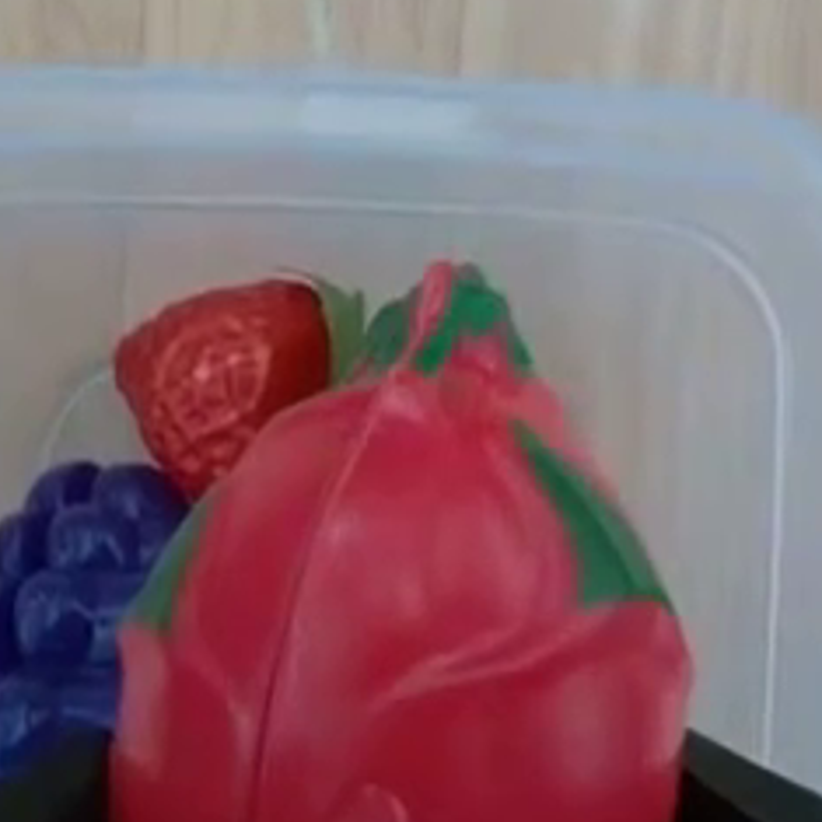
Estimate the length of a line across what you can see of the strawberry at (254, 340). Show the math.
Actual span ≈ 2.8 cm
Endpoints: (140, 432), (318, 290)
Span in the image = √((318 - 140)² + (432 - 290)²) = 228 px
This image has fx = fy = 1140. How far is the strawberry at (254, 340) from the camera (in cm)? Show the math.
Depth = focal length · actual span / span in the image = 1140 · 2.8 / 228 = 14.0 cm
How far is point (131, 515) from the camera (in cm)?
13.4
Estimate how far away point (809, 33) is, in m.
0.162
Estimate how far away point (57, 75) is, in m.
0.165
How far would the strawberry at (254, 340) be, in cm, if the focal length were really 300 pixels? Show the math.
Depth = focal length · actual span / span in the image = 300 · 2.8 / 228 = 3.7 cm
